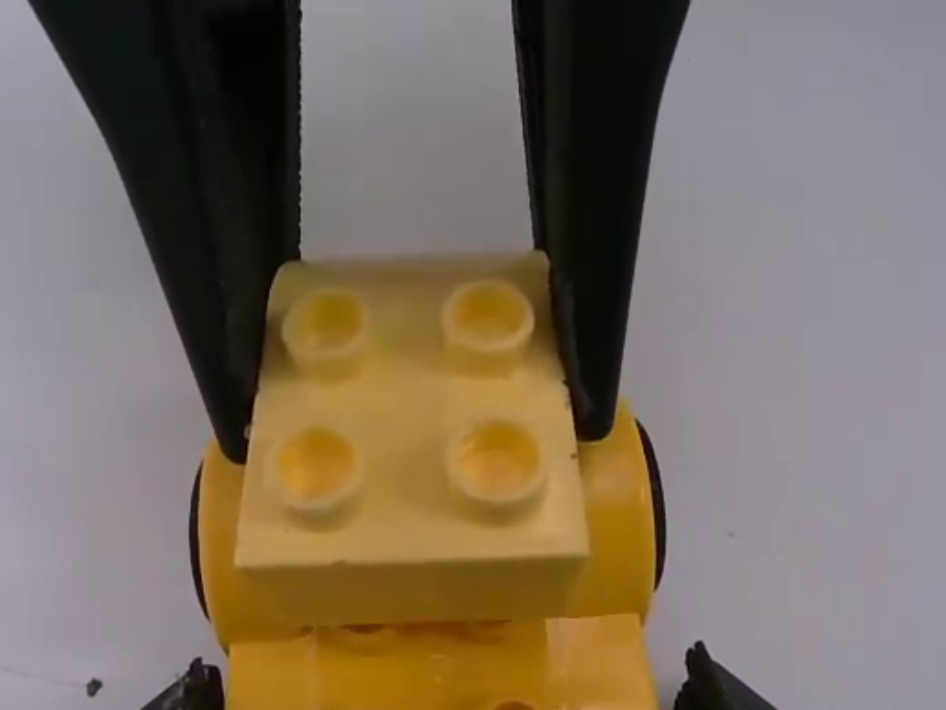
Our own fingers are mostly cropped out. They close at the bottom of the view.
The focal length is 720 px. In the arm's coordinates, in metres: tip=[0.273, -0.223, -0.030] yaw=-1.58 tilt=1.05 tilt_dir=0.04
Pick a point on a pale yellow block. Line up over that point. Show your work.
Pale yellow block: pixel (413, 402)
Going straight down, the gripper lands at: (442, 707)
Error right in the picture ~ 0.001 m
Error up in the picture ~ 0.021 m
Picture right, in the arm's axes = (cos(yaw), sin(yaw)) = (cos(-1.58), sin(-1.58)) = (-0.009, -1.000)
Picture up, in the arm's axes = (-sin(yaw), cos(yaw)) = (1.000, -0.009)
Move = error right * picture right + error up * picture up = 0.001 * (-0.009, -1.000) + 0.021 * (1.000, -0.009) = (0.021, -0.001) m
New position = tip + move = (0.273, -0.223) + (0.021, -0.001) = (0.294, -0.224) m
Distance to move = sqrt(0.021**2 + (-0.001)**2) = 0.021 m
Already lined up (within 0.02 m)? 0.021 >= 0.02, so no
